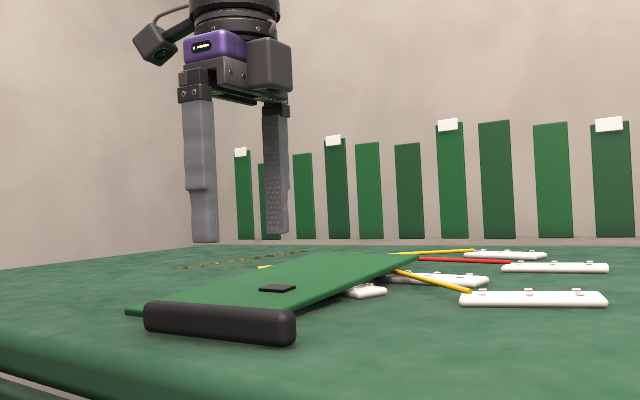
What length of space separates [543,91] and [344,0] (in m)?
0.834

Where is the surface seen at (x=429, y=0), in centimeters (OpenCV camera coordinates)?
(37.4, -68.2, 185.4)

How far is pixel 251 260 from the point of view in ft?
3.573

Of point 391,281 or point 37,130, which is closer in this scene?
point 391,281

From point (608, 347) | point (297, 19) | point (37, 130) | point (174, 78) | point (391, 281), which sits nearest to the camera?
point (608, 347)

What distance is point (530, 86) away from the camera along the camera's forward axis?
5.466 ft

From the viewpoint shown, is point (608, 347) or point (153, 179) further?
point (153, 179)

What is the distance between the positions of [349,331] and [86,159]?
72.99 inches

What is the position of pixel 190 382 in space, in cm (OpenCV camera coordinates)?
(-8.6, 12.2, 36.1)

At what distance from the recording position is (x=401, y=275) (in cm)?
67.5

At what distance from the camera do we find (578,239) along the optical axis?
1.175 m

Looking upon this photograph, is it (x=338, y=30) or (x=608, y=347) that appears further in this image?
(x=338, y=30)

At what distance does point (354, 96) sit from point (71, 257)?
1.200 metres

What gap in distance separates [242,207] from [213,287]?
1168 mm

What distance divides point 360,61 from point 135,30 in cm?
96.2

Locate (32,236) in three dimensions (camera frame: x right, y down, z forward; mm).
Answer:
(-992, 126, 1871)

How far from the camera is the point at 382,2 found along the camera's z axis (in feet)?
6.433

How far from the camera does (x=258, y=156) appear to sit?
233.5 centimetres

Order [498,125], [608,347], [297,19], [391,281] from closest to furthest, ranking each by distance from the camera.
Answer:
[608,347]
[391,281]
[498,125]
[297,19]

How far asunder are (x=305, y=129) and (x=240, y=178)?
19.07 inches

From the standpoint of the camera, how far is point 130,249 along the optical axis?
2.181 meters

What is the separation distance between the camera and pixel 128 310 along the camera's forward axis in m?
0.565

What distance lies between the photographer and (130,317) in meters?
0.559
